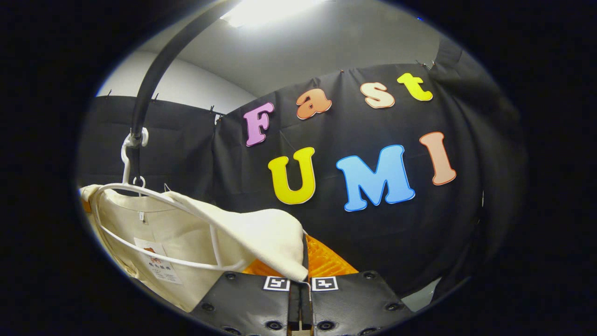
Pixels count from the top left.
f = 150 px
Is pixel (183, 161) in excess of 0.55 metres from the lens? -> Yes.
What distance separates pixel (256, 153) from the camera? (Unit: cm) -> About 91.8 centimetres.
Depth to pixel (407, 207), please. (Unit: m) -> About 0.532 metres.
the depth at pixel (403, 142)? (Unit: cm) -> About 57.8 centimetres.
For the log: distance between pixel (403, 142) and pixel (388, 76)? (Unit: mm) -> About 550 millimetres.
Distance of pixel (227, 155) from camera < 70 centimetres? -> No.
